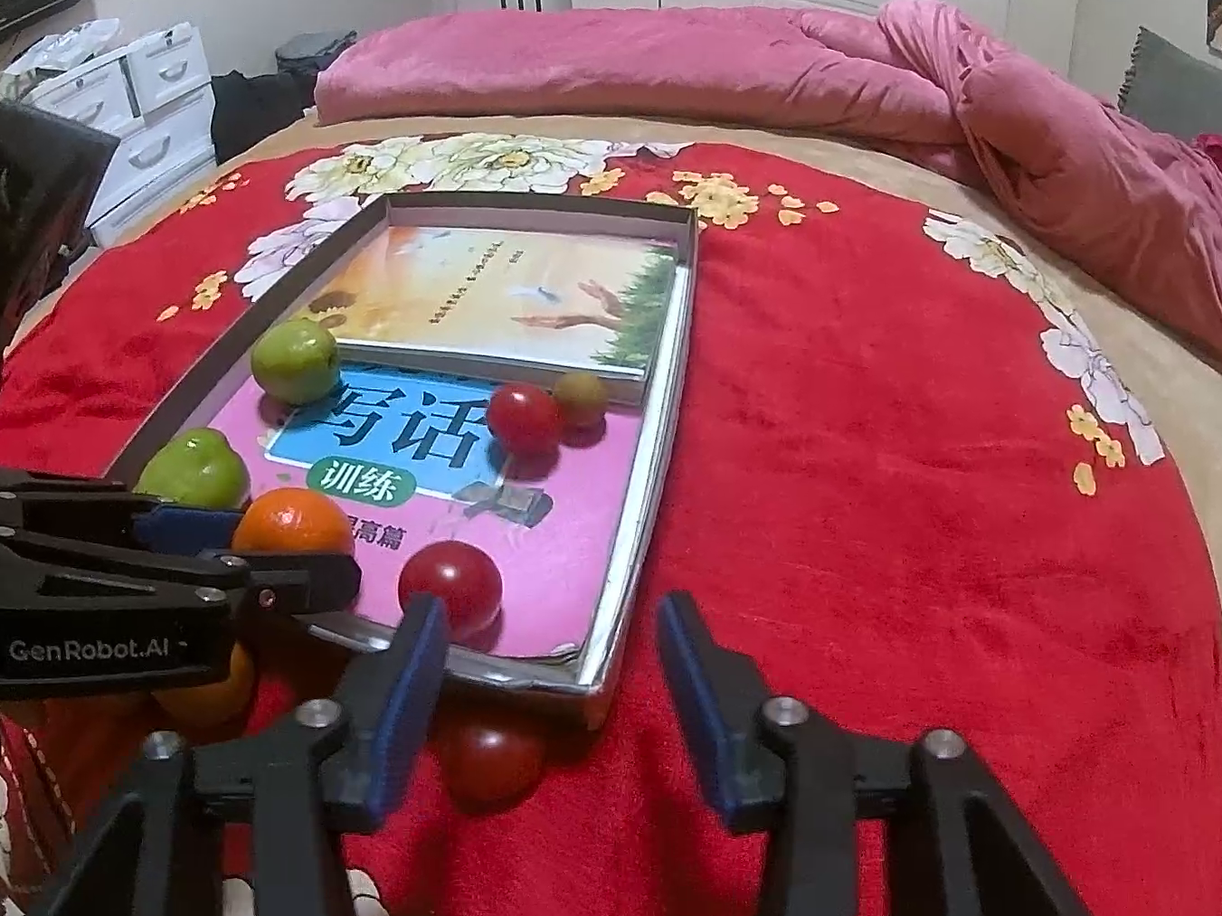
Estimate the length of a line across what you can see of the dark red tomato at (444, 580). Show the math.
Physical span: about 3.0 cm
Edges: (410, 559), (496, 612)
Span in pixels = sqrt((496 - 410)^2 + (612 - 559)^2) = 101 px
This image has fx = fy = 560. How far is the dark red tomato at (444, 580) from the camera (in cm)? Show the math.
Distance = focal length * physical span / span in pixels = 560 * 3.0 / 101 = 16.6 cm
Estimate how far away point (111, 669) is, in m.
0.072
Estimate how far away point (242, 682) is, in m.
0.155
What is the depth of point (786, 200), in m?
0.356
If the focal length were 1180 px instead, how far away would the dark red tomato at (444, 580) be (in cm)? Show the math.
Distance = focal length * physical span / span in pixels = 1180 * 3.0 / 101 = 35.0 cm
